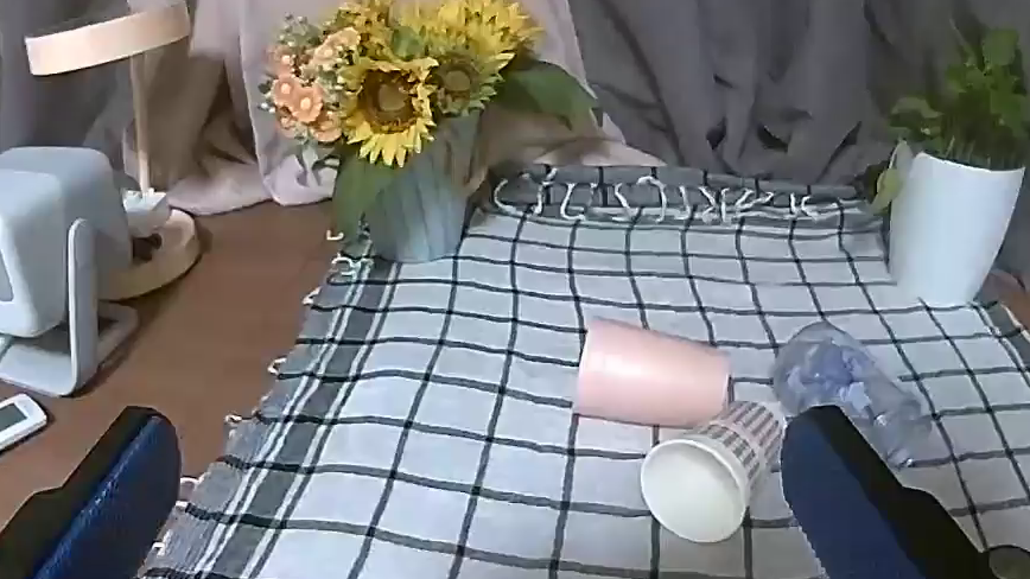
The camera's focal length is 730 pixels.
**Question:** With y measured downward from the top of the image, whose center has the higher y number, the white potted plant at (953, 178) or the pink cup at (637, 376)?
**Answer:** The pink cup

**Question:** From the camera's spot, on which side of the white potted plant should I tell someone to look for the pink cup, right or left?
**Answer:** Left

**Question:** If the photo is rotated 90 degrees clockwise, which ends up farther left: the white potted plant or the pink cup?
**Answer:** The pink cup

**Question:** Turn this picture upside down. Is the white potted plant then on the left or right of the pink cup?
**Answer:** Left

